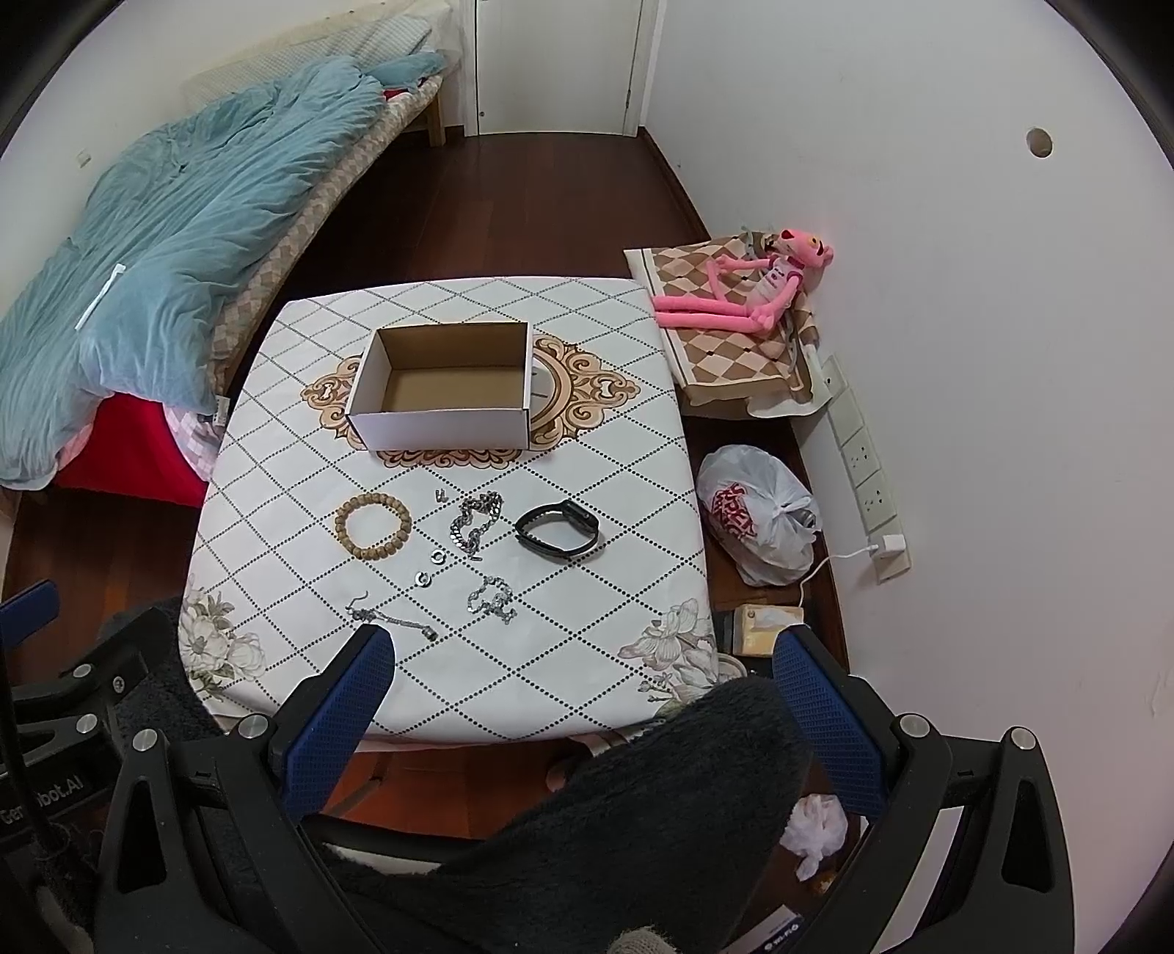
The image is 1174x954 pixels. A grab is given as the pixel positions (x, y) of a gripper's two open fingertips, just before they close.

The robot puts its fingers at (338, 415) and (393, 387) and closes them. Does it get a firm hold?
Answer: Yes

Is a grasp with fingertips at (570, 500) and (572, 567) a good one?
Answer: Yes

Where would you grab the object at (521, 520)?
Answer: [[552, 566], [555, 499]]

